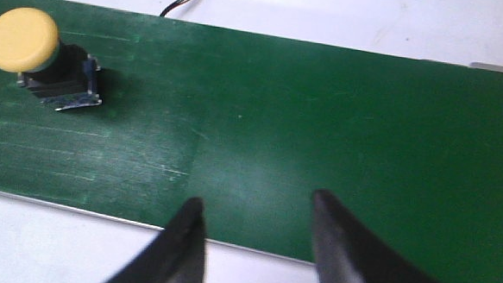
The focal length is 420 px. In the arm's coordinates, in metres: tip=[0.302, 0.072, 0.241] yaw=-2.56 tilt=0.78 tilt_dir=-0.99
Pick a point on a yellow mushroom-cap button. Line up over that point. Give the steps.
Yellow mushroom-cap button: at (21, 41)
Going straight down, the gripper lands at: (265, 275)
Error right in the picture ≈ -0.125 m
Error up in the picture ≈ 0.108 m
Picture right, in the arm's axes = (cos(yaw), sin(yaw)) = (cos(-2.56), sin(-2.56)) = (-0.836, -0.549)
Picture up, in the arm's axes = (-sin(yaw), cos(yaw)) = (0.549, -0.836)
Move = error right × picture right + error up × picture up = -0.125 × (-0.836, -0.549) + 0.108 × (0.549, -0.836) = (0.164, -0.022) m
Target = tip + move = (0.302, 0.072) + (0.164, -0.022) = (0.466, 0.050) m
Distance to move = √(0.164² + (-0.022)²) = 0.165 m
Lined up before moving (within 0.02 m)? 0.165 ≥ 0.02, so no
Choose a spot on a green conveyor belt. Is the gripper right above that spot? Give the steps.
Green conveyor belt: at (243, 121)
Going straight down, the gripper lands at: (265, 275)
Error right in the picture ≈ -0.012 m
Error up in the picture ≈ 0.093 m
Picture right, in the arm's axes = (cos(yaw), sin(yaw)) = (cos(-2.56), sin(-2.56)) = (-0.836, -0.549)
Picture up, in the arm's axes = (-sin(yaw), cos(yaw)) = (0.549, -0.836)
Move = error right × picture right + error up × picture up = -0.012 × (-0.836, -0.549) + 0.093 × (0.549, -0.836) = (0.061, -0.071) m
Target = tip + move = (0.302, 0.072) + (0.061, -0.071) = (0.363, 0.001) m
Distance to move = √(0.061² + (-0.071)²) = 0.094 m
Lined up (within 0.02 m)? 0.094 ≥ 0.02, so no
